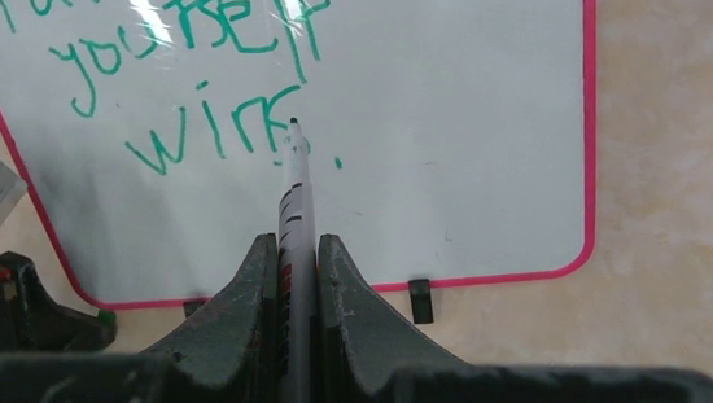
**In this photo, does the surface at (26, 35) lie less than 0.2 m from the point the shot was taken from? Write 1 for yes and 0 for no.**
0

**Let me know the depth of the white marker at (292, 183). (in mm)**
Around 162 mm.

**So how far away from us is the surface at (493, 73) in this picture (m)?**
Around 0.293 m.

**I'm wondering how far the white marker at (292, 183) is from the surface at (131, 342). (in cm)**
Around 31.0 cm.

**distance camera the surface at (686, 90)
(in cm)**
Around 39.7 cm.

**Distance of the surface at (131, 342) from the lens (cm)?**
Around 41.1 cm.

